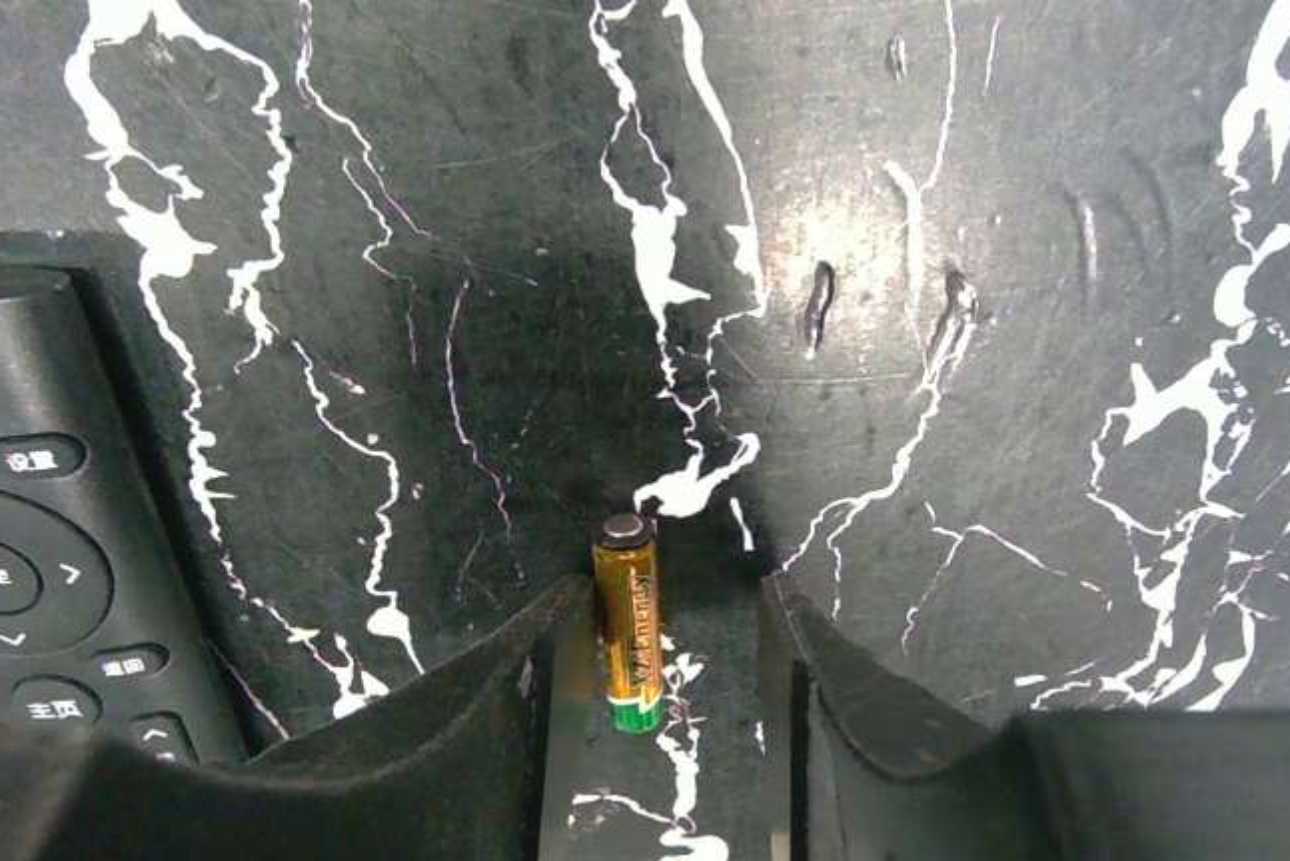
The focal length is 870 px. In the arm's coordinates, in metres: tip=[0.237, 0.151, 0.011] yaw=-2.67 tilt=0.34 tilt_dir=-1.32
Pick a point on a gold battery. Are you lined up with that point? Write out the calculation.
Gold battery: at (628, 558)
Spot straight below the gripper: (668, 589)
Gap right in the picture ~ -0.007 m
Gap up in the picture ~ 0.008 m
Picture right, in the arm's axes = (cos(yaw), sin(yaw)) = (cos(-2.67), sin(-2.67)) = (-0.891, -0.454)
Picture up, in the arm's axes = (-sin(yaw), cos(yaw)) = (0.454, -0.891)
Move = gap right * picture right + gap up * picture up = -0.007 * (-0.891, -0.454) + 0.008 * (0.454, -0.891) = (0.010, -0.004) m
New position = tip + move = (0.237, 0.151) + (0.010, -0.004) = (0.247, 0.147) m
Length of the move = sqrt(0.010**2 + (-0.004)**2) = 0.011 m
Lined up (within 0.02 m)? 0.011 < 0.02, so yes
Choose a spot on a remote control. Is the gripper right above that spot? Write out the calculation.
Remote control: at (22, 574)
Spot straight below the gripper: (668, 589)
Gap right in the picture ~ -0.091 m
Gap up in the picture ~ 0.020 m
Picture right, in the arm's axes = (cos(yaw), sin(yaw)) = (cos(-2.67), sin(-2.67)) = (-0.891, -0.454)
Picture up, in the arm's axes = (-sin(yaw), cos(yaw)) = (0.454, -0.891)
Move = gap right * picture right + gap up * picture up = -0.091 * (-0.891, -0.454) + 0.020 * (0.454, -0.891) = (0.090, 0.023) m
New position = tip + move = (0.237, 0.151) + (0.090, 0.023) = (0.327, 0.174) m
Length of the move = sqrt(0.090**2 + 0.023**2) = 0.093 m
Lined up (within 0.02 m)? 0.093 >= 0.02, so no
